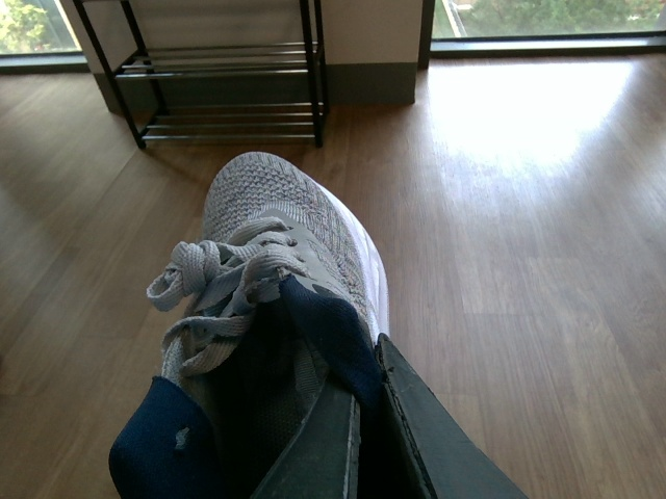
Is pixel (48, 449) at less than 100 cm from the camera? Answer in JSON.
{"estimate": true}
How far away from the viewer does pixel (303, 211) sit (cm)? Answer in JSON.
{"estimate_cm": 16.7}
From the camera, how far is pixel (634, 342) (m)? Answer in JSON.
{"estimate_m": 0.644}
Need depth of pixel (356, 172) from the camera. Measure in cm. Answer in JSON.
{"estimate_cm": 100.0}
